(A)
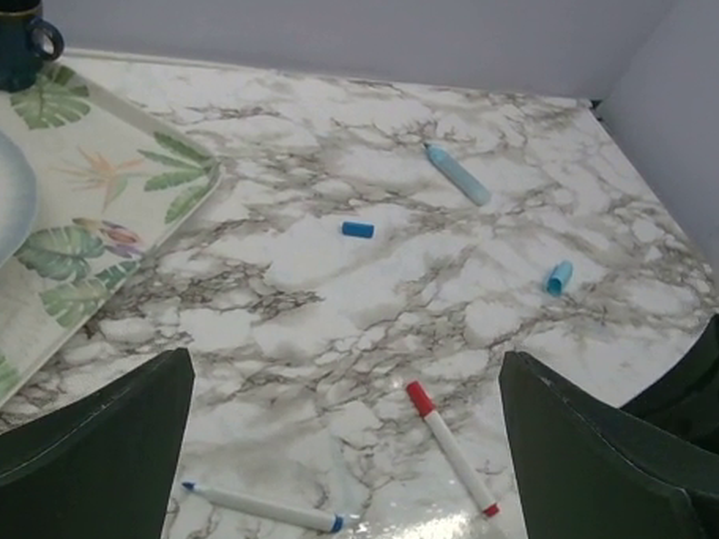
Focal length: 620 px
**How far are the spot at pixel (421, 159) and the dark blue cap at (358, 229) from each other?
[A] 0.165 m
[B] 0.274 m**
A

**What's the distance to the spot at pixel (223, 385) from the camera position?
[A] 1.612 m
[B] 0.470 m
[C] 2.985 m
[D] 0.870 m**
B

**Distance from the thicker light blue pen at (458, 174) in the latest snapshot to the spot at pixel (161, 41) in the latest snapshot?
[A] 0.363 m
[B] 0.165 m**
A

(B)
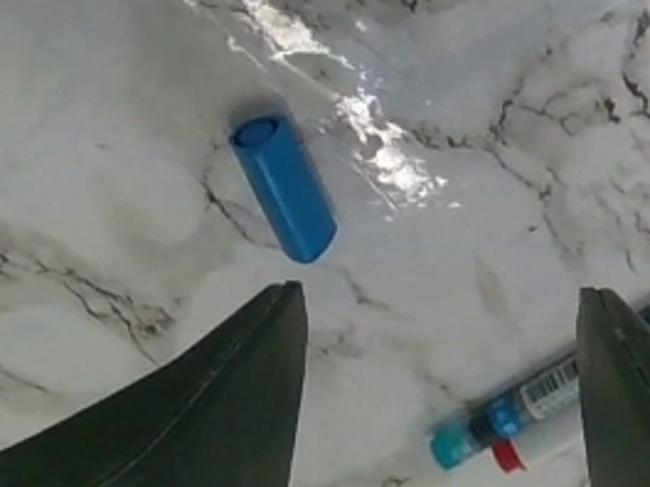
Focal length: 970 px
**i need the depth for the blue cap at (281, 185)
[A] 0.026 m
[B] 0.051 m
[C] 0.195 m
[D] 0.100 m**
C

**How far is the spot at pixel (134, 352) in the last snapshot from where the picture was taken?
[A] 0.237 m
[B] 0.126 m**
A

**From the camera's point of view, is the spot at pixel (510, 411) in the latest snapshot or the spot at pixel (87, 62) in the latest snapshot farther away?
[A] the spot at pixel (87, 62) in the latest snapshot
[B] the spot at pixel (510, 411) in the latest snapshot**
B

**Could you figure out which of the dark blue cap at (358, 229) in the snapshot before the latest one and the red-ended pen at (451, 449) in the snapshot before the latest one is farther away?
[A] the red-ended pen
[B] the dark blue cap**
B

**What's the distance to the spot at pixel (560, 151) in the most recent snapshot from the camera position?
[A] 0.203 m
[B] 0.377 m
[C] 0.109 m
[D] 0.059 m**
A

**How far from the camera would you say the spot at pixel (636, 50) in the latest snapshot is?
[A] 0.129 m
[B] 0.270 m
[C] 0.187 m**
C

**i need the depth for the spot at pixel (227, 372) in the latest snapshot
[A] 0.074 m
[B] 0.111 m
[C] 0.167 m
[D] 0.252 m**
B

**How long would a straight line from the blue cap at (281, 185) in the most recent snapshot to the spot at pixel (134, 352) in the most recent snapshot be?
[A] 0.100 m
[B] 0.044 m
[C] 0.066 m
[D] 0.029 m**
C

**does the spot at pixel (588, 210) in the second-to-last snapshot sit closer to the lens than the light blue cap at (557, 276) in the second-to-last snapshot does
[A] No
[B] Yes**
A

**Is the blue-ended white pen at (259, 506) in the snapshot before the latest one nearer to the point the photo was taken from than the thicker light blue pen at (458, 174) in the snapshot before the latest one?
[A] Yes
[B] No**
A

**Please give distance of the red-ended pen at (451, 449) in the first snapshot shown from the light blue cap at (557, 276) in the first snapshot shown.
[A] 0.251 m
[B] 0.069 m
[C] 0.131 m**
A

